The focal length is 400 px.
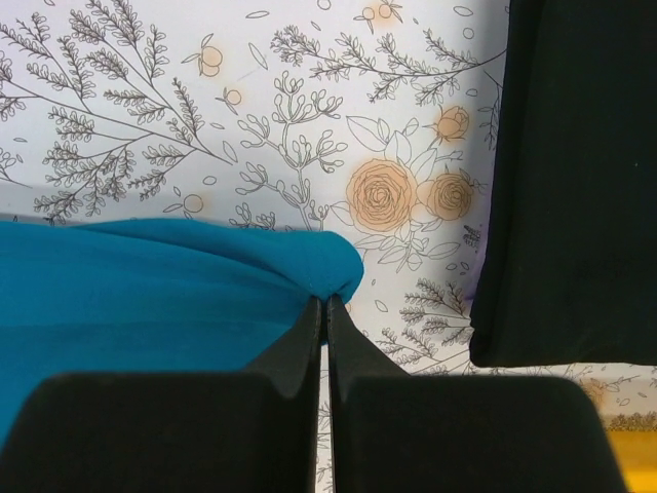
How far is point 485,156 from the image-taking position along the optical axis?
8.95 inches

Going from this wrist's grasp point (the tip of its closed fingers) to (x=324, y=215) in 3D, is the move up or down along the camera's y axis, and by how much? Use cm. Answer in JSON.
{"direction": "up", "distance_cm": 3.8}

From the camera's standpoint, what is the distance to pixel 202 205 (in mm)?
198

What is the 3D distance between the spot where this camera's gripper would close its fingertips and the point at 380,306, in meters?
0.085

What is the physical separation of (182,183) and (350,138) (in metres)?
0.087

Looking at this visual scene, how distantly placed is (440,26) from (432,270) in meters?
0.131

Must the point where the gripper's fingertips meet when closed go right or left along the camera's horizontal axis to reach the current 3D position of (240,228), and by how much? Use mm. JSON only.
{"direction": "left", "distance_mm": 40}

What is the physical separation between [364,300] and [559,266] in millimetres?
97

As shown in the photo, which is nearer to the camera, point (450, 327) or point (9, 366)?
point (9, 366)

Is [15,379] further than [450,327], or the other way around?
[450,327]

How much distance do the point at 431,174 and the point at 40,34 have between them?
19.5 cm

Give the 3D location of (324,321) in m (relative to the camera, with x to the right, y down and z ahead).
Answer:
(-0.001, 0.022, 0.123)

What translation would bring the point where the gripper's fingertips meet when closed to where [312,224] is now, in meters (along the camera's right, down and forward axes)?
(-0.007, -0.033, 0.063)

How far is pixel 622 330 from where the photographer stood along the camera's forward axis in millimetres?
202

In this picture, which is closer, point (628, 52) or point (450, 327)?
point (628, 52)

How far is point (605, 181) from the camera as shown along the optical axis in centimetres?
18.4

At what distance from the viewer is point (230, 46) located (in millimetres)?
190

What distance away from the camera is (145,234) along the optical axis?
18.4 centimetres

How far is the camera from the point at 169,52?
18.5 centimetres

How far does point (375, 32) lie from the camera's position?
0.203 meters

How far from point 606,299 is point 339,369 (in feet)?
0.577

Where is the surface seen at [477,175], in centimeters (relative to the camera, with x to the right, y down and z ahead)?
(8.4, -4.3, 22.8)

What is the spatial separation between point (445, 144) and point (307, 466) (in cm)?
19.5

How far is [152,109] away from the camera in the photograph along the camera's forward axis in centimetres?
18.7

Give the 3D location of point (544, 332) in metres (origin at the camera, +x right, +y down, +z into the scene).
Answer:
(0.102, 0.038, 0.189)
